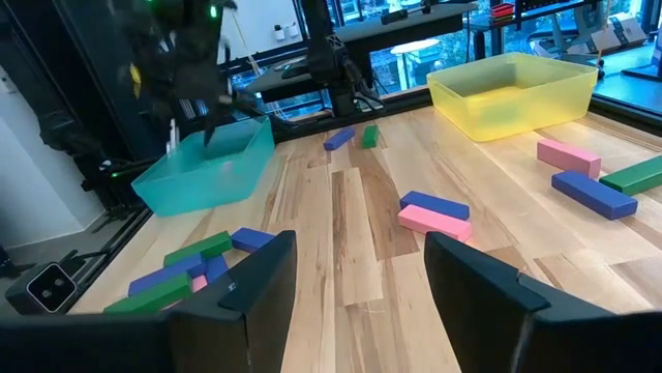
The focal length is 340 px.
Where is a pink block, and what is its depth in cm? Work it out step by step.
Location: (419, 219)
Edges: (399, 213), (470, 235)
Apparent span = √((470 − 399)² + (235 − 213)²) = 74 px
True span ≈ 7.5 cm
Depth = focal length × true span / apparent span = 340 × 7.5 / 74 = 34.5 cm
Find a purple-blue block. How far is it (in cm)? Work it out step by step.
Location: (191, 264)
Edges: (129, 287), (204, 262)
Apparent span = √((204 − 129)² + (287 − 262)²) = 79 px
True span ≈ 7.8 cm
Depth = focal length × true span / apparent span = 340 × 7.8 / 79 = 33.6 cm
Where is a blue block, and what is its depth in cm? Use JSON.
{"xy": [614, 205], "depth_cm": 30.0}
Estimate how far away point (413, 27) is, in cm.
105.6
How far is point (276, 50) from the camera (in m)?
3.32
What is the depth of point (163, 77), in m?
0.44
